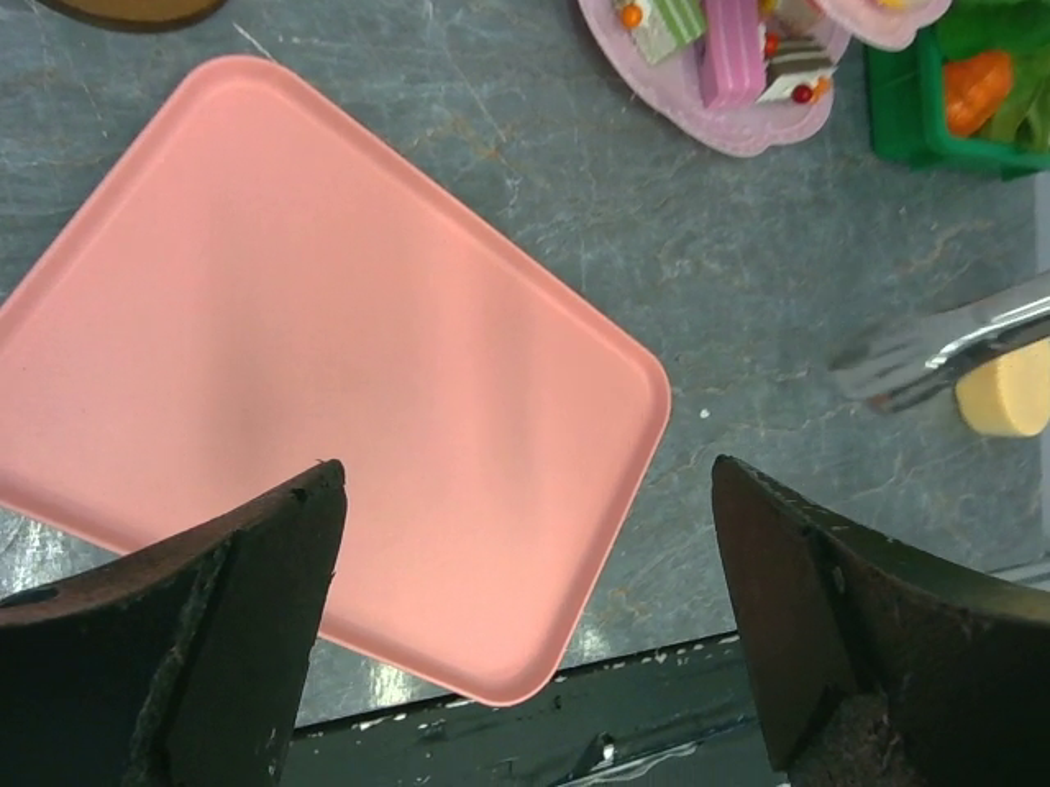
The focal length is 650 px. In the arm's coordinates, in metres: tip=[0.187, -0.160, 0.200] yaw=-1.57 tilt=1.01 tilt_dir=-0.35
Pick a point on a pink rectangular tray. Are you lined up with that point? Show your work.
Pink rectangular tray: at (268, 302)
Spot straight below the gripper: (340, 453)
Error right in the image ≈ -0.036 m
Error up in the image ≈ 0.071 m
Image right, in the arm's axes = (cos(yaw), sin(yaw)) = (cos(-1.57), sin(-1.57)) = (0.001, -1.000)
Image up, in the arm's axes = (-sin(yaw), cos(yaw)) = (1.000, 0.001)
Move = error right × image right + error up × image up = -0.036 × (0.001, -1.000) + 0.071 × (1.000, 0.001) = (0.071, 0.036) m
Goal = tip + move = (0.187, -0.160) + (0.071, 0.036) = (0.258, -0.124) m
Distance to move = √(0.071² + 0.036²) = 0.080 m
Lined up (within 0.02 m)? 0.080 ≥ 0.02, so no
